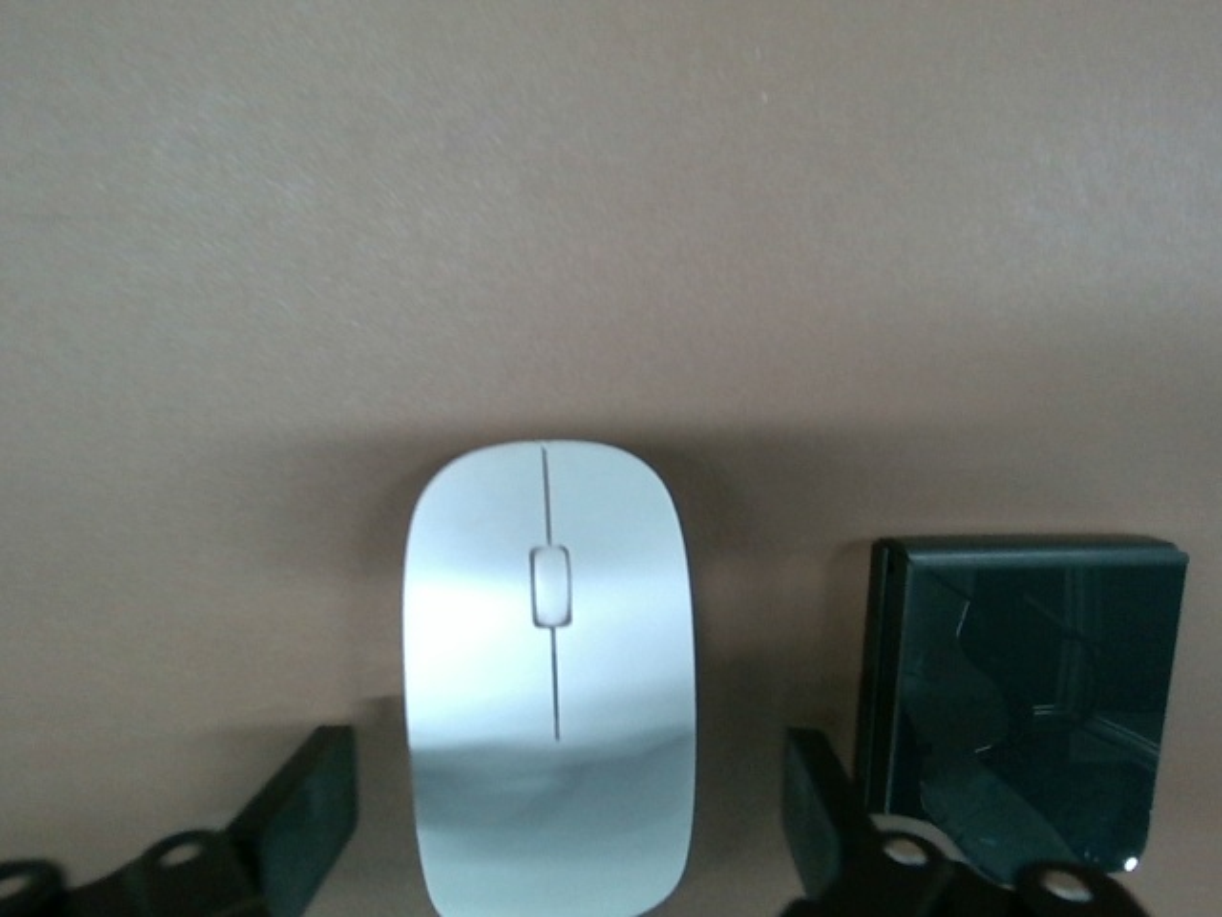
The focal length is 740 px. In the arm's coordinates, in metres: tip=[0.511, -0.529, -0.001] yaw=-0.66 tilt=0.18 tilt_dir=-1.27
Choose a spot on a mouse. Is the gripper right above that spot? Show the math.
Mouse: pixel (548, 631)
Where the gripper would land: (570, 746)
Offset right in the image ≈ -0.005 m
Offset up in the image ≈ 0.034 m
Image right, in the arm's axes = (cos(yaw), sin(yaw)) = (cos(-0.66), sin(-0.66)) = (0.790, -0.613)
Image up, in the arm's axes = (-sin(yaw), cos(yaw)) = (0.613, 0.790)
Move = offset right × image right + offset up × image up = -0.005 × (0.790, -0.613) + 0.034 × (0.613, 0.790) = (0.017, 0.030) m
Target = tip + move = (0.511, -0.529) + (0.017, 0.030) = (0.528, -0.499) m
Length of the move = √(0.017² + 0.030²) = 0.034 m
Lined up (within 0.02 m)? 0.034 ≥ 0.02, so no
